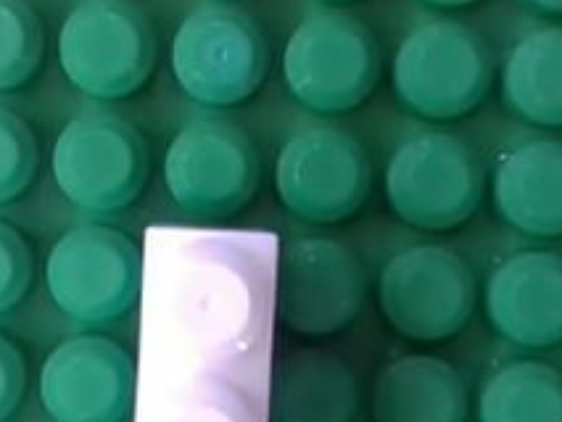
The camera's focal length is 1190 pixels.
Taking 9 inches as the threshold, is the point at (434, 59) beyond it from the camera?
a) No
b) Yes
b)
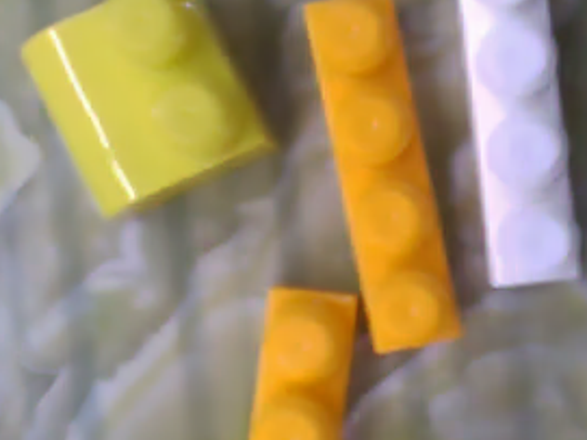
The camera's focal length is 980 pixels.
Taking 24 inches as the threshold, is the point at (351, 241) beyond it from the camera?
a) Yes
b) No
b)
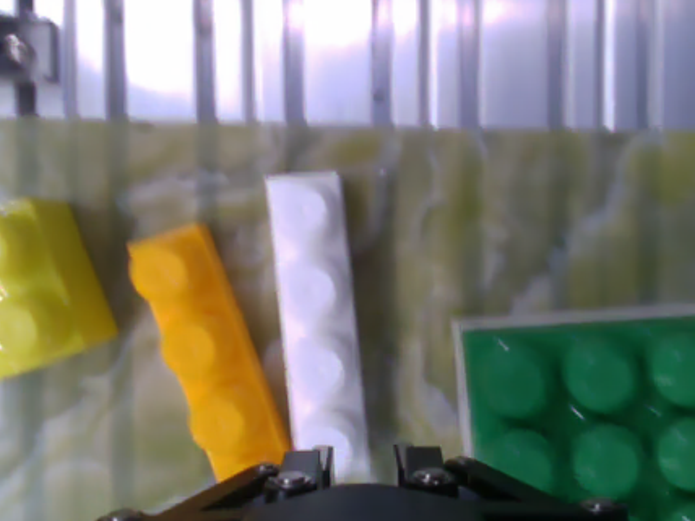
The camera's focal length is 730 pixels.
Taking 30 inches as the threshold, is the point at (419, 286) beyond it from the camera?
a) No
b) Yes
a)
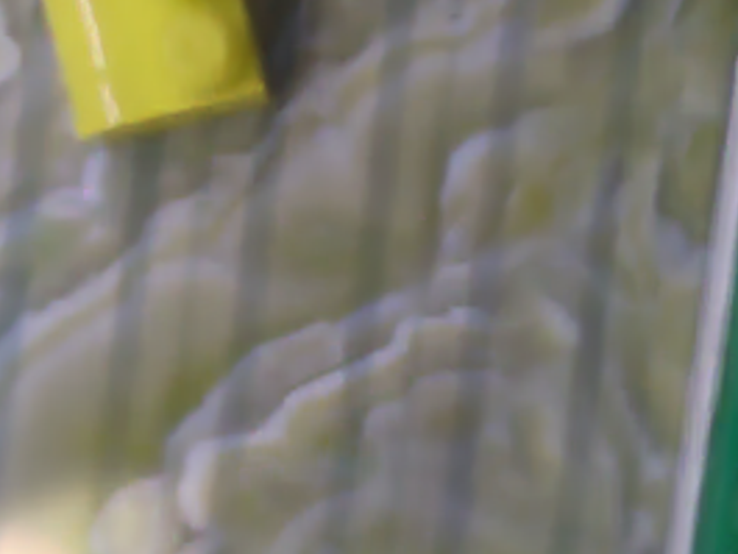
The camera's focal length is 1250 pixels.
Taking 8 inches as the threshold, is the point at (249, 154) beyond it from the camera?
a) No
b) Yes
b)
